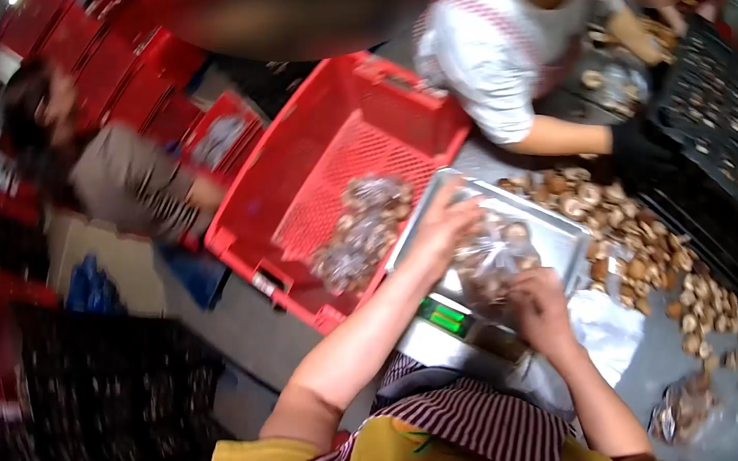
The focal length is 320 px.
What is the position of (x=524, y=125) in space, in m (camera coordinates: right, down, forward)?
(0.278, -0.190, 0.504)

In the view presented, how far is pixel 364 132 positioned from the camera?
1.03 m

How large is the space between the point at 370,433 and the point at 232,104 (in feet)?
6.16

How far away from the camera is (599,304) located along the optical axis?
506mm

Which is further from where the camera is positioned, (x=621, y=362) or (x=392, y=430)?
(x=621, y=362)

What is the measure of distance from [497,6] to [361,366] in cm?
51.2

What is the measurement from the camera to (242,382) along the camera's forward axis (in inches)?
57.65

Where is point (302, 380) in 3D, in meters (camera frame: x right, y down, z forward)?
(-0.089, 0.189, 0.366)

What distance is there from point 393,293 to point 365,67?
1.956ft

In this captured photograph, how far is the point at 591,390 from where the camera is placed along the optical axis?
304mm

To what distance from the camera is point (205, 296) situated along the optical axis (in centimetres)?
177.5

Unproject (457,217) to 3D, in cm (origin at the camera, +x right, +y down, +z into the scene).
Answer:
(12.6, -1.8, 43.9)

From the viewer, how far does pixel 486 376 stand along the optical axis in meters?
0.60

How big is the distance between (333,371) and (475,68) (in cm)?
45.9

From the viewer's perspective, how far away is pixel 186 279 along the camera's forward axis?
1.82 m

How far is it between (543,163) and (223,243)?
781 mm

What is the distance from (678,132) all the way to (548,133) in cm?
24.5

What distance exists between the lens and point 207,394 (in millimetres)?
1446

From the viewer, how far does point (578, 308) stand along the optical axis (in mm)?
509
